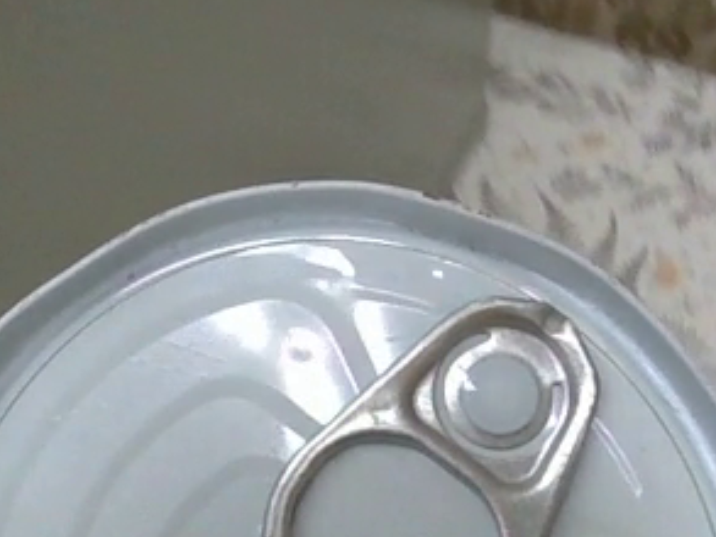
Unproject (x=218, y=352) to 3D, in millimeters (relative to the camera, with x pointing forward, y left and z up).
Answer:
(81, 12, -7)

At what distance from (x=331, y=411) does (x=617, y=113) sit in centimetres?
52.4

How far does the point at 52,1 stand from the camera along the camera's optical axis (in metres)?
0.175

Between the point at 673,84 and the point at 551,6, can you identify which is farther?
the point at 551,6

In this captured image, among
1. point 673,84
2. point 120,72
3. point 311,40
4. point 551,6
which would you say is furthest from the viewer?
point 551,6

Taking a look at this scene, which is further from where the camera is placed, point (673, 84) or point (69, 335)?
point (673, 84)

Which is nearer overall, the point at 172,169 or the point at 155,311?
the point at 155,311

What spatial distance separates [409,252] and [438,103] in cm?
38.2

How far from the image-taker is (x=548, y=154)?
554 millimetres

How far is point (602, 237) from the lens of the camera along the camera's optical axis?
520mm

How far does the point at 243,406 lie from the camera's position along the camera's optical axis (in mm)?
80

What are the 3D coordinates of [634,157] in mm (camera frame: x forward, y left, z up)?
(550, -156, 63)

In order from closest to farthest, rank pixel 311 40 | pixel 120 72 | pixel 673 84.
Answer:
pixel 120 72, pixel 311 40, pixel 673 84

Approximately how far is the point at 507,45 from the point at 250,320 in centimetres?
55.1

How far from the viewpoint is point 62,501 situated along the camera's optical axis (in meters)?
0.078

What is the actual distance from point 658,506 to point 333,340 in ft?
0.097

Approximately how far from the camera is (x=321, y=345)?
0.081 meters

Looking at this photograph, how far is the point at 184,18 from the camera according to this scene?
0.724ft

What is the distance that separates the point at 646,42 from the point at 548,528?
57.7 centimetres

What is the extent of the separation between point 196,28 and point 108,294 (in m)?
0.156

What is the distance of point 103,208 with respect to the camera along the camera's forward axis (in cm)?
21.5

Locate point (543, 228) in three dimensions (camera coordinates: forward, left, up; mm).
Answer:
(525, -100, 22)

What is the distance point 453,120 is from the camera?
494mm
